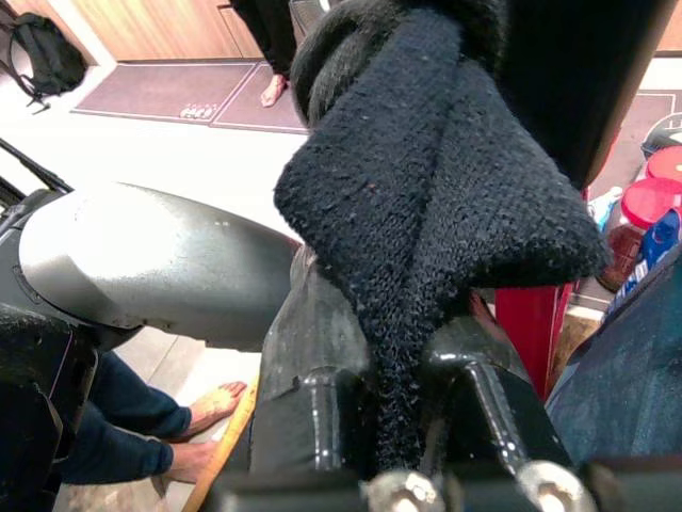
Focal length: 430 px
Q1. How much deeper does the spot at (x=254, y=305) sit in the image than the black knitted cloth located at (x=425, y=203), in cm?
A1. 18.8

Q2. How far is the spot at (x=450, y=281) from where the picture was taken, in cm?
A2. 6.0

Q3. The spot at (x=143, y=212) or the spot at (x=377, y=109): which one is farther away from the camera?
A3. spot at (x=143, y=212)

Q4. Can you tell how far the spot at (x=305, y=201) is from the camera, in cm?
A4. 6.2

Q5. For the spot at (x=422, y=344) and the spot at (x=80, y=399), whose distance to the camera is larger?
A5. spot at (x=80, y=399)

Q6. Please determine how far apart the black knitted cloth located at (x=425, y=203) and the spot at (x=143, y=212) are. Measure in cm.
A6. 21.6

